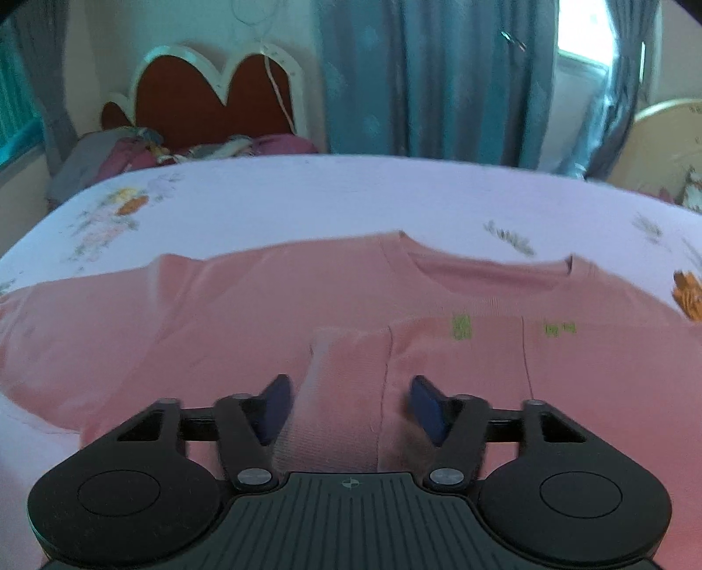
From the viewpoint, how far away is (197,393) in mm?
179

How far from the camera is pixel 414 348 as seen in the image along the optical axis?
19.3 centimetres

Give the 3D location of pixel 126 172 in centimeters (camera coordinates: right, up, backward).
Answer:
(-98.1, 57.1, -108.8)

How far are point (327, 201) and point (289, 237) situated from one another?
77 mm

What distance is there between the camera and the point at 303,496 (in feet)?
0.170

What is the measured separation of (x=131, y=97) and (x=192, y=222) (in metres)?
1.626

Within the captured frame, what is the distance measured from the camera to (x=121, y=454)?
54mm

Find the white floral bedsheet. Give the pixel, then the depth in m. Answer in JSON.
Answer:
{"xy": [307, 197], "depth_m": 0.362}

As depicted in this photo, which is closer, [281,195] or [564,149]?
[281,195]

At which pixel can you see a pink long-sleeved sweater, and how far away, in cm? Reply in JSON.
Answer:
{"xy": [246, 307], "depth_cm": 23.2}

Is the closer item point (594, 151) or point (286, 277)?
point (286, 277)

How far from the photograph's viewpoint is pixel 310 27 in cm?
93.3

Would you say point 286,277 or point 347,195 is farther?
point 347,195

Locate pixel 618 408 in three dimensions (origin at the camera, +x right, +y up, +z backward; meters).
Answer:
(0.166, -0.066, -0.144)

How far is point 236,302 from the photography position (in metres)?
0.237

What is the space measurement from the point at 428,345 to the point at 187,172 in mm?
492

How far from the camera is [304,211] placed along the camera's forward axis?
34.1cm

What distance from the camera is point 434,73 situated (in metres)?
0.916

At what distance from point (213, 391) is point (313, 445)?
0.266 feet
